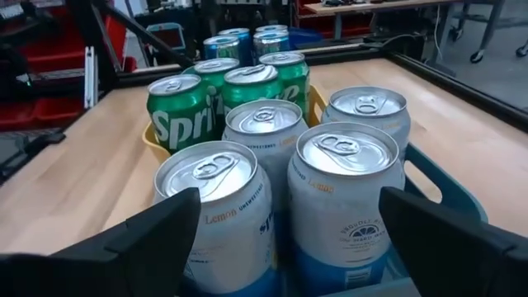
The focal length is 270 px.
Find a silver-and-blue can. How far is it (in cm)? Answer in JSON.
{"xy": [241, 32], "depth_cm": 41.0}
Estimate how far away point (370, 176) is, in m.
0.130
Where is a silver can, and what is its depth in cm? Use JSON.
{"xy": [369, 106], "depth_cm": 19.1}
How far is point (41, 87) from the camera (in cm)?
69.2
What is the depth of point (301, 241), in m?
0.165
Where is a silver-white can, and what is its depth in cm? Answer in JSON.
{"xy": [266, 124], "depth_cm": 18.1}
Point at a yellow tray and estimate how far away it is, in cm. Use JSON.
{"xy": [318, 104], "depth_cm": 33.2}
